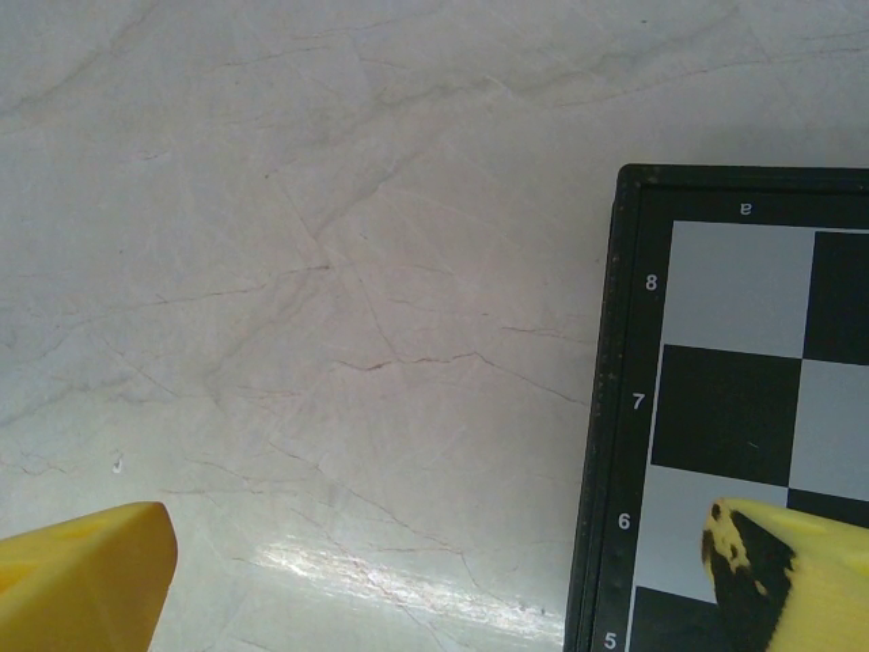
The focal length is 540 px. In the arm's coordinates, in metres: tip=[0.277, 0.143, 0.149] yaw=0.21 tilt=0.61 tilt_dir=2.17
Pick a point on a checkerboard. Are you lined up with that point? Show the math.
Checkerboard: at (733, 381)
Going straight down, the gripper lands at: (520, 441)
Gap right in the picture ≈ 0.072 m
Gap up in the picture ≈ 0.025 m
Picture right, in the arm's axes = (cos(yaw), sin(yaw)) = (cos(0.21), sin(0.21)) = (0.978, 0.208)
Picture up, in the arm's axes = (-sin(yaw), cos(yaw)) = (-0.208, 0.978)
Move = gap right · picture right + gap up · picture up = 0.072 · (0.978, 0.208) + 0.025 · (-0.208, 0.978) = (0.065, 0.039) m
Target = tip + move = (0.277, 0.143) + (0.065, 0.039) = (0.342, 0.182) m
Length of the move = √(0.065² + 0.039²) = 0.076 m
Lined up (within 0.02 m)? 0.076 ≥ 0.02, so no
